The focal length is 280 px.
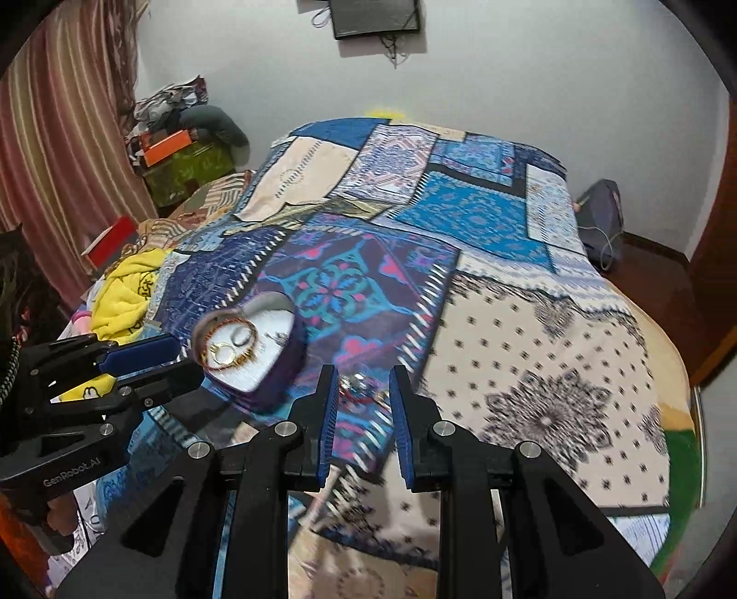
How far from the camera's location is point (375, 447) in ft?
0.606

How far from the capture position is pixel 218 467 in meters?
0.062

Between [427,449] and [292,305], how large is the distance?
0.191 metres

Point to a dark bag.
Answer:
(599, 208)

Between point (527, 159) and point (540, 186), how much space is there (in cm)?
8.9

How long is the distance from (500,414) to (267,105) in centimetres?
175.0

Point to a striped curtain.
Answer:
(60, 138)

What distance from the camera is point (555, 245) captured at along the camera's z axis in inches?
15.94

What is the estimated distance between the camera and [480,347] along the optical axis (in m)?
0.225

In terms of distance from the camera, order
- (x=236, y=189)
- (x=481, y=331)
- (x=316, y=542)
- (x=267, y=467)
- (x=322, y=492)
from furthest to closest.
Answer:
(x=236, y=189) > (x=481, y=331) > (x=322, y=492) > (x=316, y=542) > (x=267, y=467)

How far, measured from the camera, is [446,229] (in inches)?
16.32

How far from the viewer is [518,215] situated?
0.471m

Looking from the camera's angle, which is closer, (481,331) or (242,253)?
(481,331)

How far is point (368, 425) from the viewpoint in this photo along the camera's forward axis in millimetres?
198

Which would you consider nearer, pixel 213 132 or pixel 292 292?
pixel 292 292

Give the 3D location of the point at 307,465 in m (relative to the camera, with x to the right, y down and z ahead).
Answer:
(-0.014, 0.043, 0.067)

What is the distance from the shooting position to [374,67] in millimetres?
1008

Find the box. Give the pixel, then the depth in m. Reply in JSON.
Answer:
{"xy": [258, 364], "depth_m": 0.203}

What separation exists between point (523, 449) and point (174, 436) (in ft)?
0.796

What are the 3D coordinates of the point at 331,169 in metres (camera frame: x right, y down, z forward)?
(-0.064, -0.310, 0.599)
